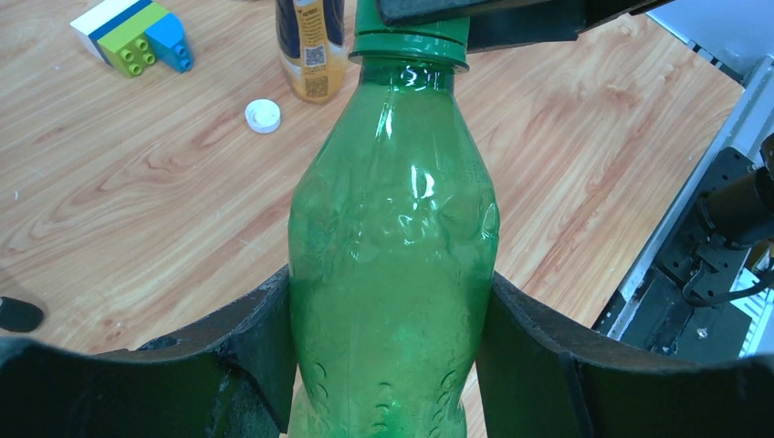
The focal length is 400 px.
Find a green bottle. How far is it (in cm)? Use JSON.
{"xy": [393, 225], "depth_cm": 9.2}
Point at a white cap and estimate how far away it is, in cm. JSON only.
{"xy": [262, 111], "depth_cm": 35.7}
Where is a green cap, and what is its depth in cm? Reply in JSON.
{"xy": [436, 40], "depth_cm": 9.3}
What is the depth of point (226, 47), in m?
0.388
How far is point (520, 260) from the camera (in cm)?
35.8
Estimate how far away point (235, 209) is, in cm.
32.9
